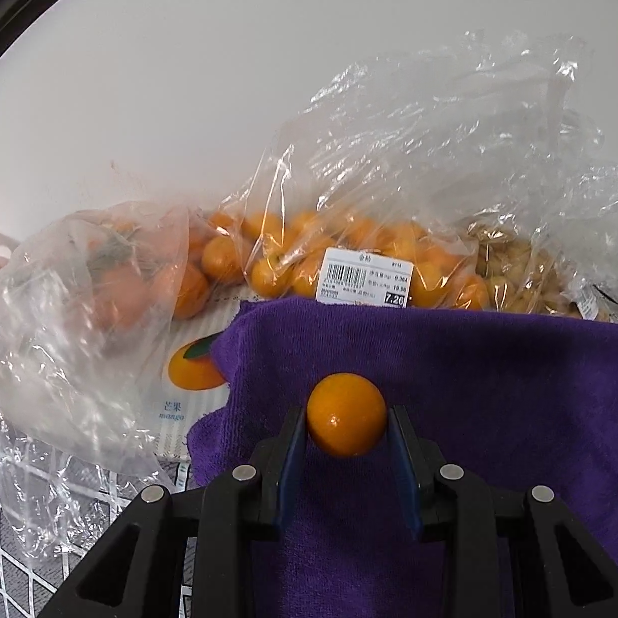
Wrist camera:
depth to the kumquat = 4.2 inches
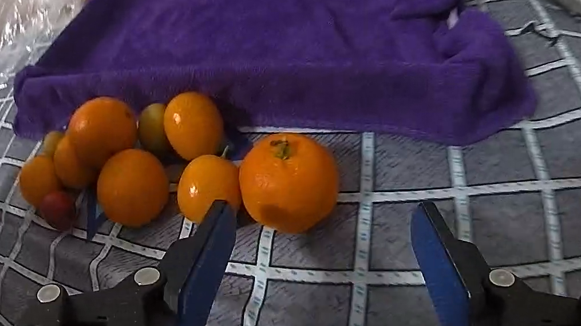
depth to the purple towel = 9.7 inches
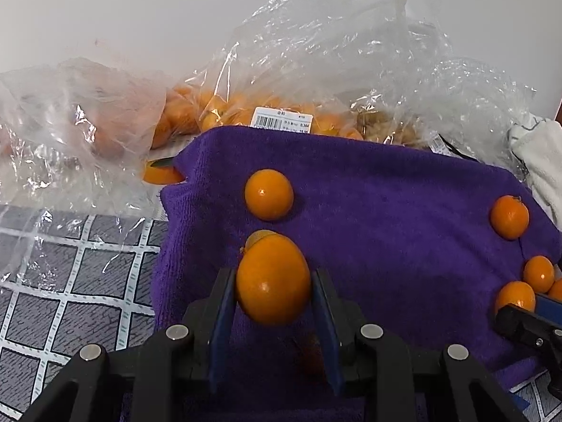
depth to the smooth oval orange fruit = 4.2 inches
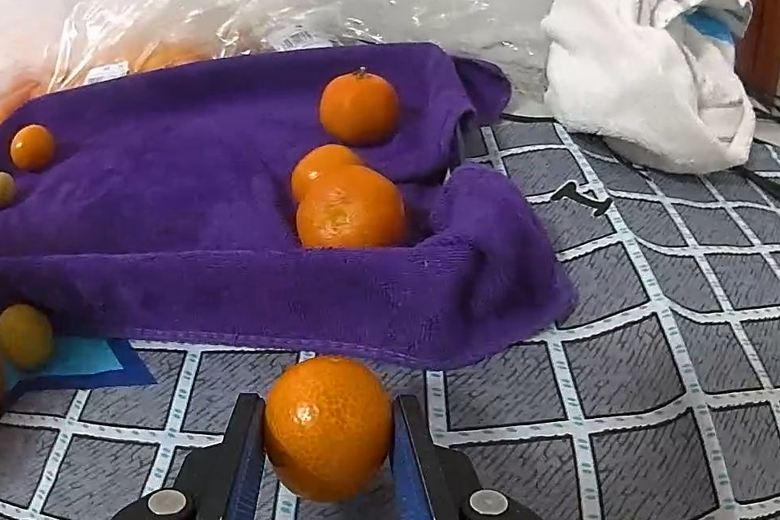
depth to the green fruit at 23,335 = 6.8 inches
